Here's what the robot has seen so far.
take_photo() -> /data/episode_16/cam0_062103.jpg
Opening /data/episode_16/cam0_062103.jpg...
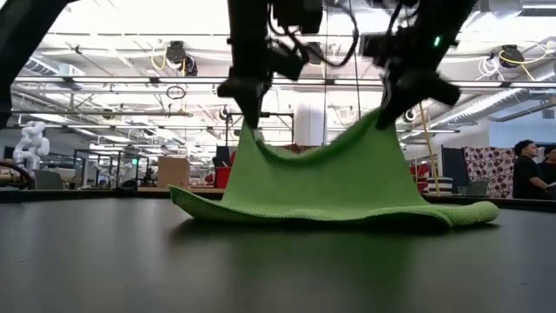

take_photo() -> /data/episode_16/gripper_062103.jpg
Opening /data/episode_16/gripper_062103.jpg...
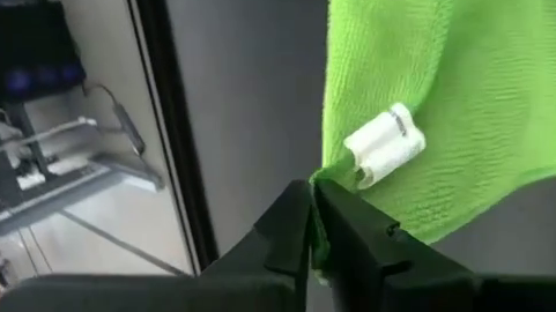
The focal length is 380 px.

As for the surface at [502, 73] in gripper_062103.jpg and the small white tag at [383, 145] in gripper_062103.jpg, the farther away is the surface at [502, 73] in gripper_062103.jpg.
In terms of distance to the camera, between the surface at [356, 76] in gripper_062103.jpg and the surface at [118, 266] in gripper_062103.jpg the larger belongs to the surface at [118, 266] in gripper_062103.jpg.
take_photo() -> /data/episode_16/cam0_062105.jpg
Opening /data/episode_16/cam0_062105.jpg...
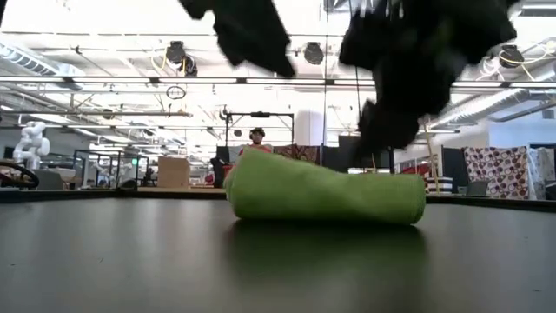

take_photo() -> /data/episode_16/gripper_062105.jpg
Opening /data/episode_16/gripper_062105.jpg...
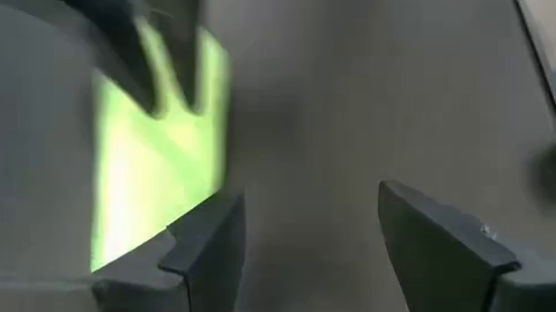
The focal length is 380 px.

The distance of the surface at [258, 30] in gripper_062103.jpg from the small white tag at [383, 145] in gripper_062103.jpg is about 17.2 centimeters.
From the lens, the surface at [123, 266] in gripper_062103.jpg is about 219.3 centimeters away.
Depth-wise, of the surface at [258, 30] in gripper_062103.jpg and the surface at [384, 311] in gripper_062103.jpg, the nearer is the surface at [384, 311] in gripper_062103.jpg.
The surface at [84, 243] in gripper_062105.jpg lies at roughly 21.0 centimeters from the camera.
